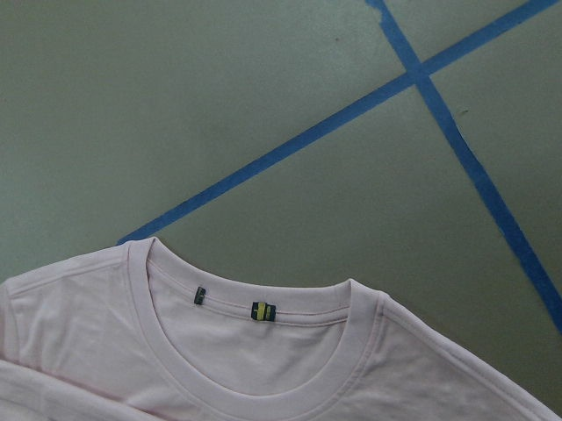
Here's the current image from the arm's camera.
point [450, 264] camera range - 24.8 centimetres
point [509, 180] camera distance - 24.3 centimetres
which nearer point [27, 163] vs point [210, 334] - Point [210, 334]
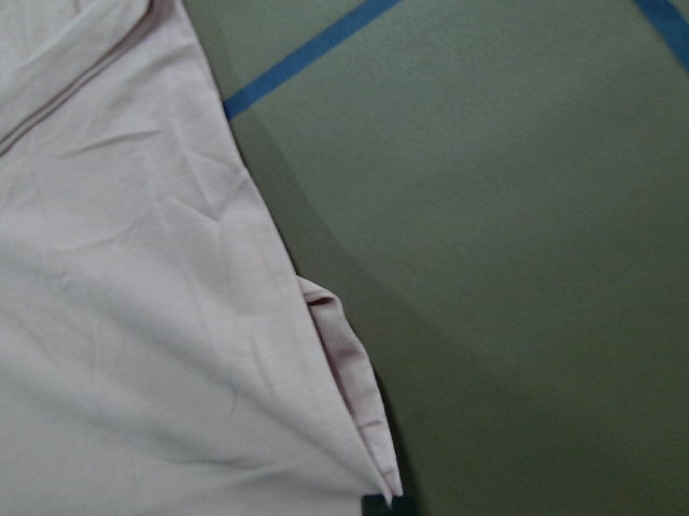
point [312, 201] camera range - 21.7 centimetres
point [46, 421] camera distance - 24.3 centimetres
which nearer point [567, 314] vs point [151, 317] - Point [567, 314]
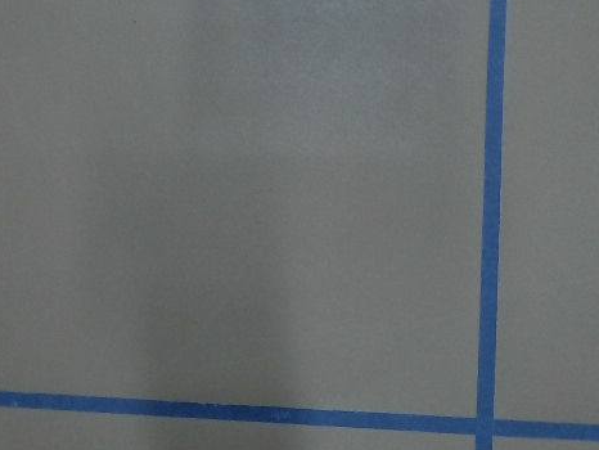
point [467, 169] camera range - 36.6 centimetres
point [496, 188] camera distance - 36.4 centimetres
